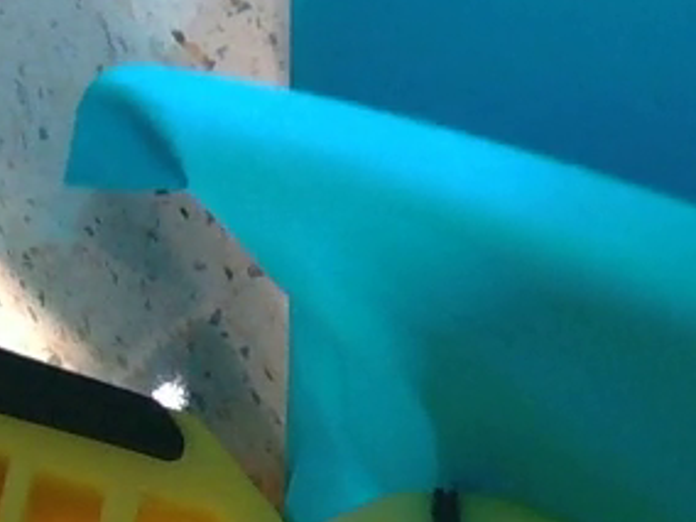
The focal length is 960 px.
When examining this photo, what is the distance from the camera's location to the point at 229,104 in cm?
9.9

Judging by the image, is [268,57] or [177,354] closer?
[268,57]

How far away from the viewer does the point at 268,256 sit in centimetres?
10.3

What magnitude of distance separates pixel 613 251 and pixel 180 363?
0.069 meters

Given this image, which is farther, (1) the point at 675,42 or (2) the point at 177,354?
(2) the point at 177,354

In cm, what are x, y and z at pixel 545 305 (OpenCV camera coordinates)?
(1.6, 0.4, 7.8)

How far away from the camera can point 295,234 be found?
0.322 feet

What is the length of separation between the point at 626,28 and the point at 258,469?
0.075 metres

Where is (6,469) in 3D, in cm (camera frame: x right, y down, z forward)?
(-3.2, 2.0, 9.6)

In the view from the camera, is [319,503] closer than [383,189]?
No

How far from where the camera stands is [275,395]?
11.2 centimetres

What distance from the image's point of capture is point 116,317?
0.437 ft

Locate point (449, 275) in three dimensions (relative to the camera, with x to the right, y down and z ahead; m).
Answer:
(0.009, 0.001, 0.084)

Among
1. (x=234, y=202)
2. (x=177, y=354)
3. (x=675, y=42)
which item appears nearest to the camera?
(x=675, y=42)

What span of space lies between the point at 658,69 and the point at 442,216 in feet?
0.079

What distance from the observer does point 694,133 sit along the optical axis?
65mm

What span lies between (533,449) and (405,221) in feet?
0.075

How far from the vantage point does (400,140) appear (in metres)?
0.084

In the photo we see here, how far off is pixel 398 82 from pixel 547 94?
15 millimetres

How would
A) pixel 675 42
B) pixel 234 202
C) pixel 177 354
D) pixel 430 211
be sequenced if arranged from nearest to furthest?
1. pixel 675 42
2. pixel 430 211
3. pixel 234 202
4. pixel 177 354

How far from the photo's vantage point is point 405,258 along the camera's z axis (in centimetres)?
8.7

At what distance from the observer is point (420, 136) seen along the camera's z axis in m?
0.082
